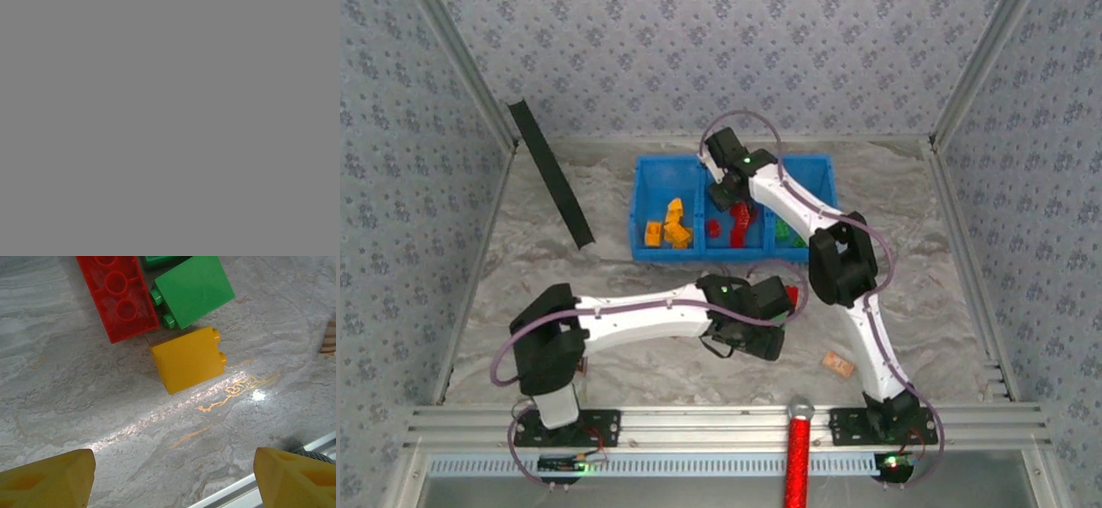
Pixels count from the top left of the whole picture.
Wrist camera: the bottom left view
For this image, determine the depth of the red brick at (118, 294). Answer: 12.0 cm
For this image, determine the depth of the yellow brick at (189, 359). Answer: 12.7 cm
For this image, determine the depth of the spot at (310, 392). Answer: 18.2 cm
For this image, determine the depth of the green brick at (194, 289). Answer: 11.8 cm
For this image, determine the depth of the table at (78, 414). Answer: 15.6 cm
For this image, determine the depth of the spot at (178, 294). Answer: 11.7 cm
